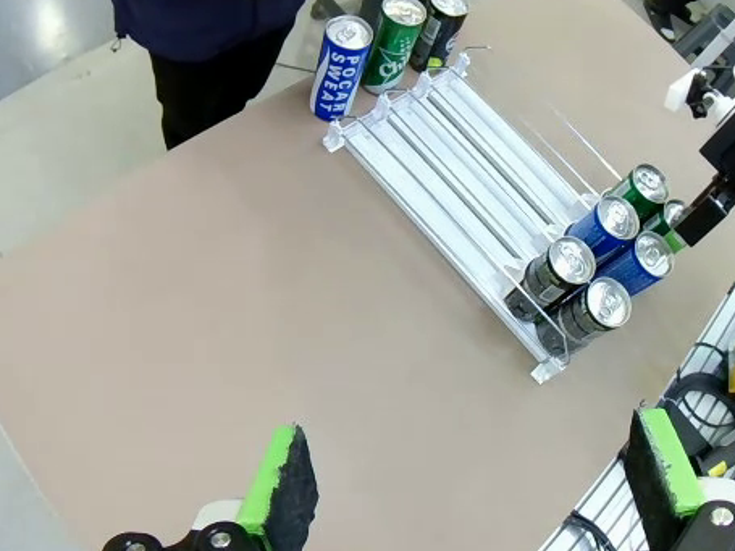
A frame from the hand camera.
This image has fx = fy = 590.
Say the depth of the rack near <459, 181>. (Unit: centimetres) I'd estimate 69.9 centimetres.
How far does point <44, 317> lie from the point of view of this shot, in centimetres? Point <44, 317> sits about 54.0 centimetres away.
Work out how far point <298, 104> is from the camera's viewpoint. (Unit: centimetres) Estimated at 69.9 centimetres.
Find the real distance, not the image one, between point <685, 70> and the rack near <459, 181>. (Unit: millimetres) 591 millimetres or so.
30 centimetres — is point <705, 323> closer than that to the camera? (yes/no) no
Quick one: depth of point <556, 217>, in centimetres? The camera is 71.0 centimetres from point <556, 217>.
